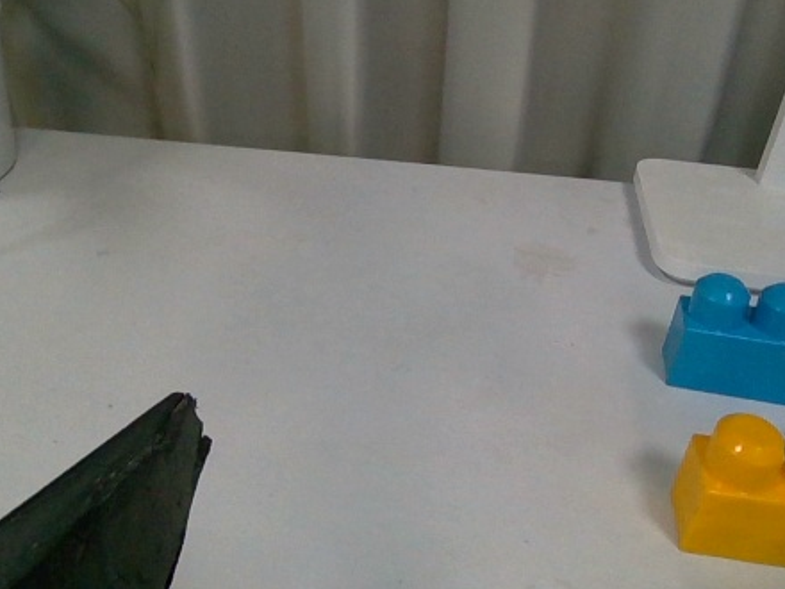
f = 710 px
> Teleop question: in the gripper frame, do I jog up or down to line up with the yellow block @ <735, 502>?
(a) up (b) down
(b)
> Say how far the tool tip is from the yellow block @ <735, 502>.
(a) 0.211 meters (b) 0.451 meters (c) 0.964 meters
(a)
